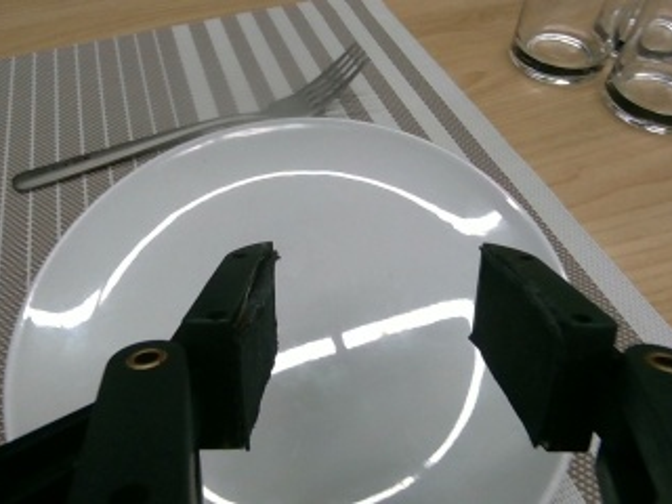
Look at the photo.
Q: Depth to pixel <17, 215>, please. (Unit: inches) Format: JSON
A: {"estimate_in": 8.5}
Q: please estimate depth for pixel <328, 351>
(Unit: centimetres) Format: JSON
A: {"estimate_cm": 17.0}
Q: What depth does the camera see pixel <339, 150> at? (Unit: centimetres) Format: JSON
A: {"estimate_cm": 22.0}
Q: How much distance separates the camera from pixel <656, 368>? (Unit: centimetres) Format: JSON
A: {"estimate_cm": 6.4}
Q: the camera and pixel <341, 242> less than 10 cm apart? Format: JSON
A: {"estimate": false}
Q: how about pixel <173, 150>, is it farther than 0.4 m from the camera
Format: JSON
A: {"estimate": false}
